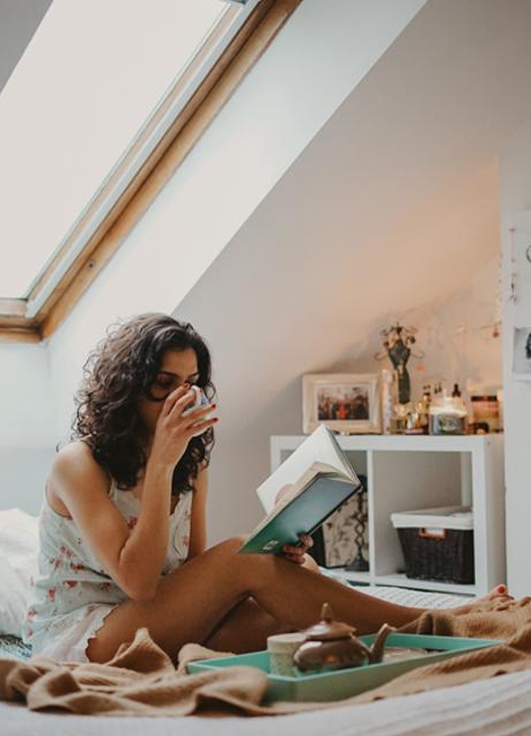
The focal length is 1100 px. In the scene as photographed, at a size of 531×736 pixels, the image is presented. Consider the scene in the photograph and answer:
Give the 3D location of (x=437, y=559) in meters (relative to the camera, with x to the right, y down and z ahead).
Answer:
(0.54, 0.60, 3.43)

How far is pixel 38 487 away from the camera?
138 inches

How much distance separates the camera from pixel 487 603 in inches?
80.7

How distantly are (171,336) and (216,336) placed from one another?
1243 mm

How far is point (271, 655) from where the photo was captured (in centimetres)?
151

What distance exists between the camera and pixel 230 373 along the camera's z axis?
3592 millimetres

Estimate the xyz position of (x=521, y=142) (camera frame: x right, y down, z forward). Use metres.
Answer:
(0.74, -0.65, 3.20)

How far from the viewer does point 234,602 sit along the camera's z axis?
81.0 inches

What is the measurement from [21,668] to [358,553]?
7.85 ft

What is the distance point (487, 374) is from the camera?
382 centimetres

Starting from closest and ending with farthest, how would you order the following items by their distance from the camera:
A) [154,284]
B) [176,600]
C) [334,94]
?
1. [176,600]
2. [334,94]
3. [154,284]

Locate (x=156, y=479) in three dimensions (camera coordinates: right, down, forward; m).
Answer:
(-0.20, 0.20, 2.00)

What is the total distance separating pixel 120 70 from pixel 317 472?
1.60 meters

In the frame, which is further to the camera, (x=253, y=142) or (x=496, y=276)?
(x=496, y=276)

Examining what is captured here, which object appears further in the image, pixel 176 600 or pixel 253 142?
pixel 253 142

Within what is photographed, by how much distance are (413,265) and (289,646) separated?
2311 millimetres

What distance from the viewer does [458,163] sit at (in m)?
3.21

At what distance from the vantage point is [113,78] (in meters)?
3.04

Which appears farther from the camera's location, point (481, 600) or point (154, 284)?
point (154, 284)

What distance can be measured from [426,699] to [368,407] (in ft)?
7.92

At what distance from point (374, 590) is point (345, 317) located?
131cm

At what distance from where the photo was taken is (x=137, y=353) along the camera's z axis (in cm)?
215

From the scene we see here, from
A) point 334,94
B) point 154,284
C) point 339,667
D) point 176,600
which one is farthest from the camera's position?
point 154,284
